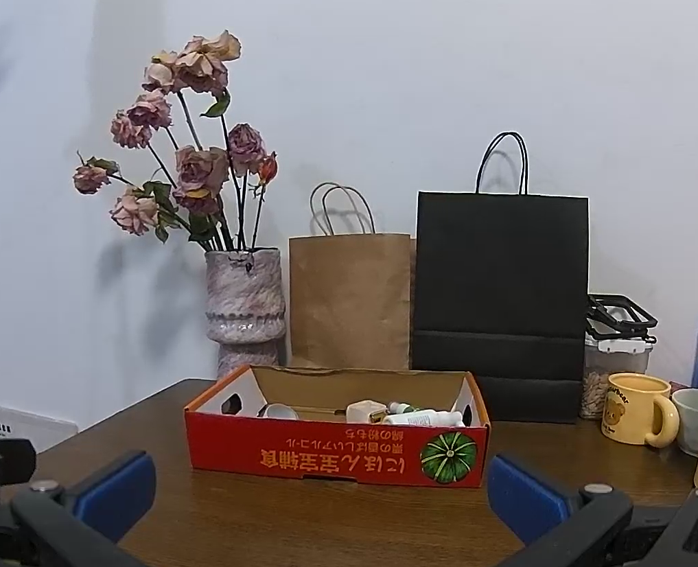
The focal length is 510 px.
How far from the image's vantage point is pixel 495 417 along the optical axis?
70.6 centimetres

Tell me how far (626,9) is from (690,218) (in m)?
0.383

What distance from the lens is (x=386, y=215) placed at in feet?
2.772

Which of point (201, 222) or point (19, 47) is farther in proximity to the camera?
point (19, 47)

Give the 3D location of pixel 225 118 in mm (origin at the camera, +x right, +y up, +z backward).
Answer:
(-225, 311, -898)

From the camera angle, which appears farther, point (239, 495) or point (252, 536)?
point (239, 495)

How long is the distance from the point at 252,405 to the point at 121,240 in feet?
1.652

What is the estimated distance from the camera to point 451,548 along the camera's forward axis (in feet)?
1.262

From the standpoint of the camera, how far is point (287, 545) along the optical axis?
38.9cm

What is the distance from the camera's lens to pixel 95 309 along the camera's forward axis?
1005 mm

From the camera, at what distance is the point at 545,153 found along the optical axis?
776 millimetres

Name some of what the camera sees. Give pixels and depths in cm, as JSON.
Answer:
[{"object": "brown wooden table", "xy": [322, 526], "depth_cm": 42.2}, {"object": "shallow red cardboard box", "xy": [336, 454], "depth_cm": 50.8}]

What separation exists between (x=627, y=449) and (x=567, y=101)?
548 mm

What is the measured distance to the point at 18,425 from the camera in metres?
1.089

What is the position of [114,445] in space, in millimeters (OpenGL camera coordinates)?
(-304, -205, -586)

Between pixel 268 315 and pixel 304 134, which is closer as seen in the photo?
pixel 268 315

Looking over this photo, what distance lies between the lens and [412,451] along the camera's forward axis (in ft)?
1.631

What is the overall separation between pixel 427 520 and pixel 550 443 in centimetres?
26.0
